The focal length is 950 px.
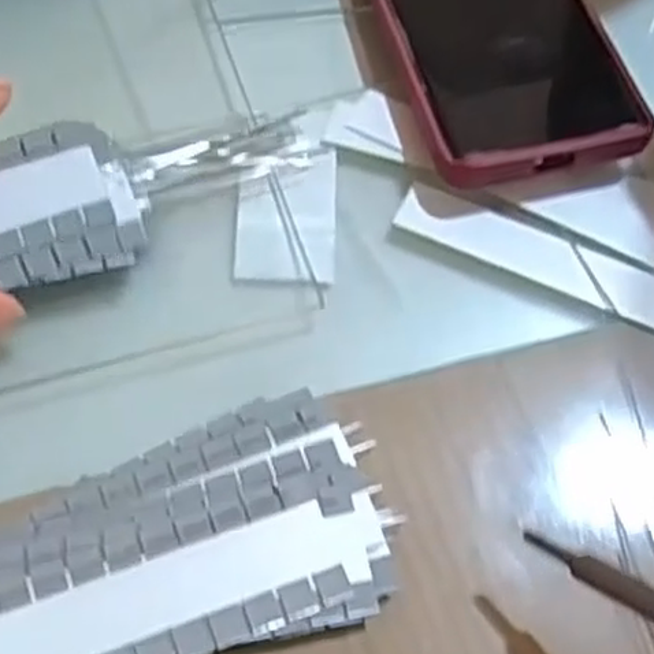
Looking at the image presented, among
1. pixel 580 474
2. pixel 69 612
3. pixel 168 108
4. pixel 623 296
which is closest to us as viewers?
pixel 69 612

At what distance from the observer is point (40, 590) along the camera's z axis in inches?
10.36

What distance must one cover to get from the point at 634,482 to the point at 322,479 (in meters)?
0.10

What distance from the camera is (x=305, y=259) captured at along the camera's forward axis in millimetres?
335

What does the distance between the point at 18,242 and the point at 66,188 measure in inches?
0.97

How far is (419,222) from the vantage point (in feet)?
1.13

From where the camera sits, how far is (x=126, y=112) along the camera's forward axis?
374 millimetres

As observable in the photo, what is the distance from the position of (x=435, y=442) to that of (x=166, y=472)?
85 millimetres

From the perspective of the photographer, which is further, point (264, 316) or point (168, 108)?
point (168, 108)

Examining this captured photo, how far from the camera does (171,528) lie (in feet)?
0.89

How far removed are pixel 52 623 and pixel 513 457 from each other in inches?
5.78

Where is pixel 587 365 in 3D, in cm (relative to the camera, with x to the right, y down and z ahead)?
(8.6, 1.3, 31.3)

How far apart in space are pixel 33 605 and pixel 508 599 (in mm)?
136

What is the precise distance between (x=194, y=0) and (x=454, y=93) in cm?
11.9

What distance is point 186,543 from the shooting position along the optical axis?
27.1cm

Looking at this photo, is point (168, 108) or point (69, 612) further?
point (168, 108)

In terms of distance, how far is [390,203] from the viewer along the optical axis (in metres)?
0.35

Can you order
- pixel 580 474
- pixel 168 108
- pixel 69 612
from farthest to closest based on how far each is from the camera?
pixel 168 108
pixel 580 474
pixel 69 612

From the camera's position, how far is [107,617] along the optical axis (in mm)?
260

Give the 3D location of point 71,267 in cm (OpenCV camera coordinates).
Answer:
(-8.4, -1.9, 31.6)

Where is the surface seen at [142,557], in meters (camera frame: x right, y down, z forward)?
(-0.053, 0.066, 0.268)

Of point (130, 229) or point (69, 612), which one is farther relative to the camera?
point (130, 229)

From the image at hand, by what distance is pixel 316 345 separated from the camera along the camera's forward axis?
0.32m
